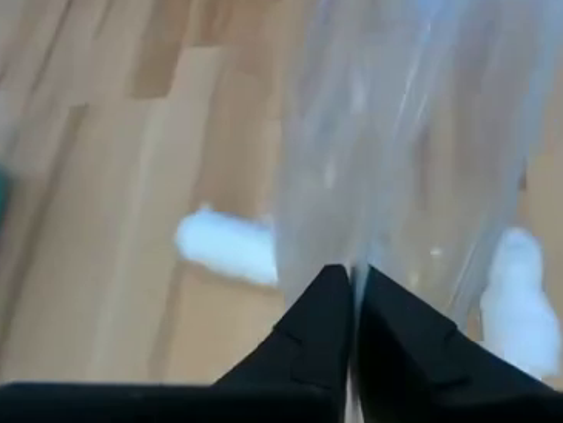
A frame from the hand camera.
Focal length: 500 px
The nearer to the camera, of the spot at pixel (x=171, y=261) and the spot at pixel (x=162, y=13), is the spot at pixel (x=171, y=261).
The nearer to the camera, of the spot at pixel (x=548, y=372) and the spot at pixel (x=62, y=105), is the spot at pixel (x=548, y=372).
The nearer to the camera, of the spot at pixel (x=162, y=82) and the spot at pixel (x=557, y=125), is the spot at pixel (x=557, y=125).
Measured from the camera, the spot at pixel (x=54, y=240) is 36.1 centimetres away.
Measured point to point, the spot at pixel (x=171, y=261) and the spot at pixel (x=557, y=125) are 27.5 centimetres apart.
